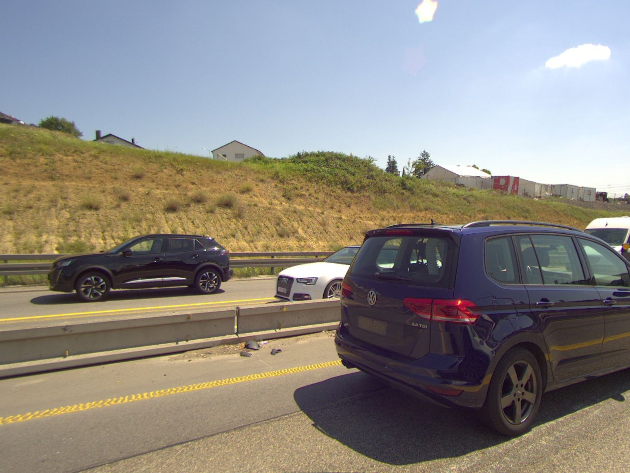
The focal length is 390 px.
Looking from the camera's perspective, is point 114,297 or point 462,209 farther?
point 462,209

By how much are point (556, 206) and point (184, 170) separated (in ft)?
121

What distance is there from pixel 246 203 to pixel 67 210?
8.59 meters

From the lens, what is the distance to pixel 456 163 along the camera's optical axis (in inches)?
2249

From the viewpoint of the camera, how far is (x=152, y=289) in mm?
10702

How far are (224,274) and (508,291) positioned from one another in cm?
862

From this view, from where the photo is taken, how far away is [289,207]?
2358cm

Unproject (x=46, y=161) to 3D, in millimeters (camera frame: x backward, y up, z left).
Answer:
(-19424, 3470, 12980)

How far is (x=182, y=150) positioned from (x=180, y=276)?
18223 mm

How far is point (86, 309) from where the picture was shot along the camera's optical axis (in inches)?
310

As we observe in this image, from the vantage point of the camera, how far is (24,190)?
1714 cm

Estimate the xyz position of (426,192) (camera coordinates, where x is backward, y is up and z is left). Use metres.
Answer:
(-32.18, 3.53, -9.39)

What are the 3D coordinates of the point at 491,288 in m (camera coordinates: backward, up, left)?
(-2.95, -0.39, -1.38)

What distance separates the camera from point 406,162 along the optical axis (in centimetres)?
3206

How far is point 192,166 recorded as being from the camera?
946 inches

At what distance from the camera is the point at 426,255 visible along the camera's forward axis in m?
2.97

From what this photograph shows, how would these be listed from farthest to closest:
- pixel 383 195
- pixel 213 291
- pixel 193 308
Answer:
pixel 383 195 > pixel 213 291 > pixel 193 308

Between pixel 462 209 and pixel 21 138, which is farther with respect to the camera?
pixel 462 209

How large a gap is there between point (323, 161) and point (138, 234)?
17.9m

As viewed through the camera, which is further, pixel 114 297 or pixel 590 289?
pixel 114 297

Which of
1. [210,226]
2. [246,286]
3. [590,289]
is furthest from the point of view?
[210,226]

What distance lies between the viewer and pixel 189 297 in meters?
9.56

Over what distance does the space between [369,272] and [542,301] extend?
5.73 ft
